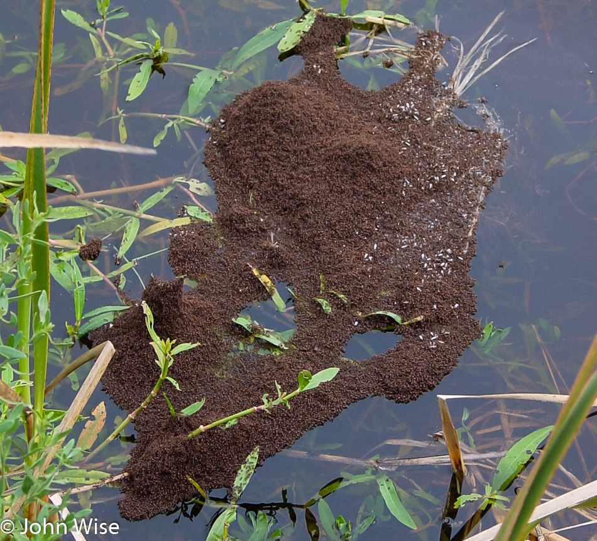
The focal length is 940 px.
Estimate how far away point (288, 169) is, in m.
0.68
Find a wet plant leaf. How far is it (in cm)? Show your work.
Location: (78, 291)
Edges: (73, 257), (80, 322)
Size in pixels = √((80 - 73)² + (322 - 257)²) = 65 px
Actual size ≈ 4.3 cm
Distance from the camera = focal length · actual size / size in pixels = 940 · 4.3 / 65 = 62.2 cm
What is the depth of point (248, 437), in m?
0.58
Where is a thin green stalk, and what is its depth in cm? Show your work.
Location: (239, 415)
Edges: (186, 435), (300, 391)
Size in pixels = √((300 - 186)² + (435 - 391)²) = 122 px
Actual size ≈ 7.2 cm
Distance from the camera = focal length · actual size / size in pixels = 940 · 7.2 / 122 = 55.5 cm
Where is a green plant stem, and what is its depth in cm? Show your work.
Location: (115, 190)
Edges: (49, 201), (179, 175)
Size in pixels = √((179 - 49)² + (201 - 175)²) = 133 px
Actual size ≈ 9.5 cm
Distance from the camera = focal length · actual size / size in pixels = 940 · 9.5 / 133 = 67.1 cm
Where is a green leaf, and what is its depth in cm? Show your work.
Location: (518, 458)
Edges: (492, 487), (552, 425)
Size in pixels = √((552 - 492)² + (487 - 425)²) = 86 px
Actual size ≈ 5.3 cm
Distance from the camera = focal length · actual size / size in pixels = 940 · 5.3 / 86 = 57.9 cm
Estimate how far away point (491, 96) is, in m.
0.73
